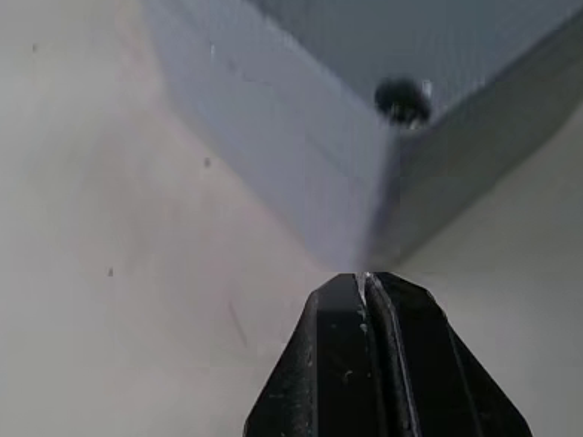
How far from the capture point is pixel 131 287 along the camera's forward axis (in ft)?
0.410

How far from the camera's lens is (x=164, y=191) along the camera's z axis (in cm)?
13.6

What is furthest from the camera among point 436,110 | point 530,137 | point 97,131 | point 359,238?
point 97,131

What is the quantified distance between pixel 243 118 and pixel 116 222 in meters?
0.041

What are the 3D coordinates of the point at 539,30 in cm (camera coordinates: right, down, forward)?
(3.5, -2.6, 8.2)

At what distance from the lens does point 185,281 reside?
12.6 cm

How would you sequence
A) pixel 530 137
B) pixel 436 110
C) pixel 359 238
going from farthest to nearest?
1. pixel 530 137
2. pixel 359 238
3. pixel 436 110

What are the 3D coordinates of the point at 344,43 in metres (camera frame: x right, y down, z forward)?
(0.007, -0.023, 0.080)

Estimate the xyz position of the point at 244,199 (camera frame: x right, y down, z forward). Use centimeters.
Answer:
(-1.1, -0.4, 13.6)

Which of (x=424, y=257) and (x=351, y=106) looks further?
(x=424, y=257)

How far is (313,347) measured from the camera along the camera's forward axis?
0.071 metres

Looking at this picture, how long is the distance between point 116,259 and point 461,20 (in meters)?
0.085

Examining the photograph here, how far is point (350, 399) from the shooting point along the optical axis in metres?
0.063

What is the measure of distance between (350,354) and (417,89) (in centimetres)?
3.5

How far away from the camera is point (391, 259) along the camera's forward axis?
4.84 inches

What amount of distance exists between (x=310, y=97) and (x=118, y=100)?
0.254 ft

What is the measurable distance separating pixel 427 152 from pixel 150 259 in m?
0.070

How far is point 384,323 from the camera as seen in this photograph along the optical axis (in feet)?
0.255

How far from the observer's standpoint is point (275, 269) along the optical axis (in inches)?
5.05

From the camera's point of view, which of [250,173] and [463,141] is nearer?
[463,141]

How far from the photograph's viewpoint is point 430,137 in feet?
0.258

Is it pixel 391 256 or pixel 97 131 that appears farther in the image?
pixel 97 131
